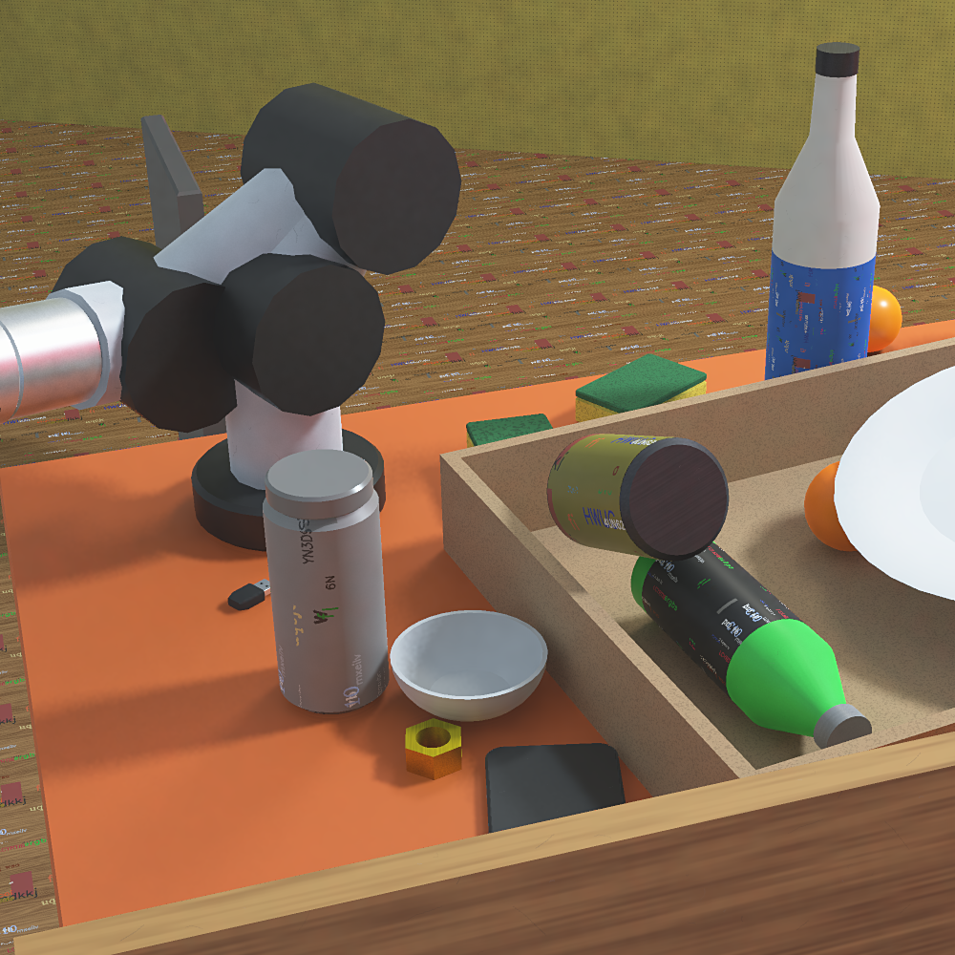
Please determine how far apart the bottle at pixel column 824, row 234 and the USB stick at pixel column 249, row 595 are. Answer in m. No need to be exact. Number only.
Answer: 0.5
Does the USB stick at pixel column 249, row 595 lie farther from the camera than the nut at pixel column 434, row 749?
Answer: Yes
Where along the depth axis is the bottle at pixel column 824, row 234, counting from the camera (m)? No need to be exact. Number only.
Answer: 1.3
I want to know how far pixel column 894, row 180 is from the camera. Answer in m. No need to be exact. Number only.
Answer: 4.1
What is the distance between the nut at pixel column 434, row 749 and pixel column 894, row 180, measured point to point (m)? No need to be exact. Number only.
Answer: 3.4
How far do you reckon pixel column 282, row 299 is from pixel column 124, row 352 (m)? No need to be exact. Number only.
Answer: 0.1
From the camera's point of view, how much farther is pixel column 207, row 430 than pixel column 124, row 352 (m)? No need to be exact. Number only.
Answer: 1.3
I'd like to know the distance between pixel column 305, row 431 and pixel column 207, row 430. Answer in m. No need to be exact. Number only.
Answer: 1.3
